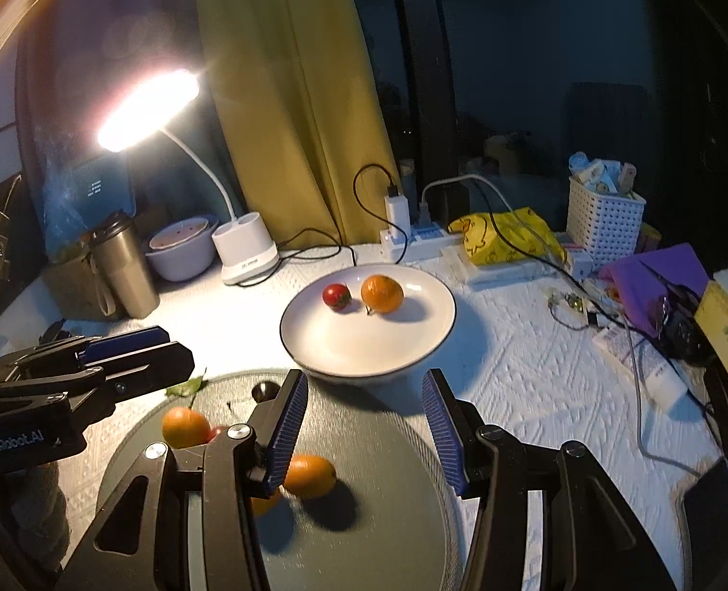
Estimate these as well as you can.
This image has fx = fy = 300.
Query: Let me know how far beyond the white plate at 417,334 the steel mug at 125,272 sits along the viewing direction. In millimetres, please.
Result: 48 mm.
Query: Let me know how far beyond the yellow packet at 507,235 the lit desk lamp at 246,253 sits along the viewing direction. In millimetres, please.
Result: 140 mm.
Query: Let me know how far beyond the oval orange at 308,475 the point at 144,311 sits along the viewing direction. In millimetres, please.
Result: 225 mm.
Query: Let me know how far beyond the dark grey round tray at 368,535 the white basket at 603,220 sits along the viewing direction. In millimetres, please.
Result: 137 mm.
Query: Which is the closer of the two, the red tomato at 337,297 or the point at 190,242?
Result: The red tomato at 337,297.
